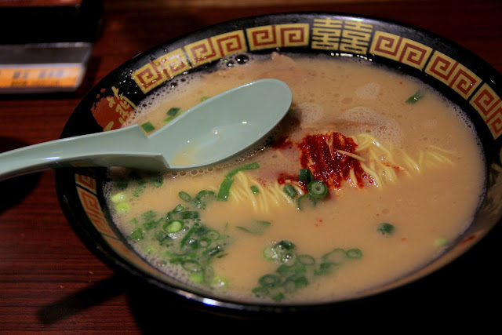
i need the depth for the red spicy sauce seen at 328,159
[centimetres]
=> Approximately 30.7 centimetres
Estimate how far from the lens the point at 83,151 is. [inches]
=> Approximately 11.1 inches
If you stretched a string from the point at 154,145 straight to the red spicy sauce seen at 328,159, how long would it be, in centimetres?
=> Approximately 8.1 centimetres
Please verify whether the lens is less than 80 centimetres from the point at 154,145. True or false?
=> True
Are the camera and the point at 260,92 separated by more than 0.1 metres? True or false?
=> True
